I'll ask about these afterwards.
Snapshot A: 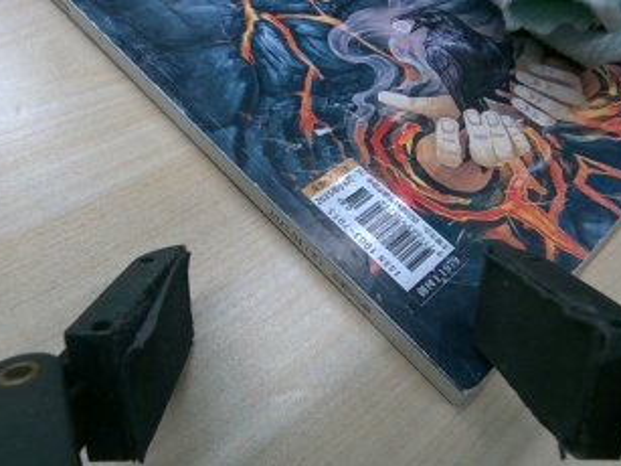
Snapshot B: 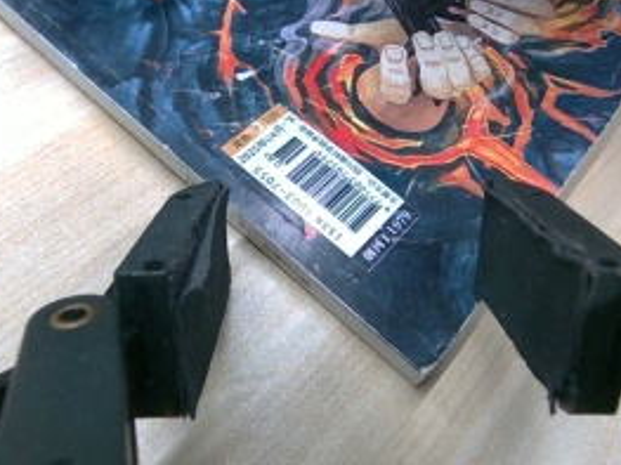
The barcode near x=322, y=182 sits 0.116 m from the camera.
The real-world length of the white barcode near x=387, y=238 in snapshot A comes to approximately 0.040 m.
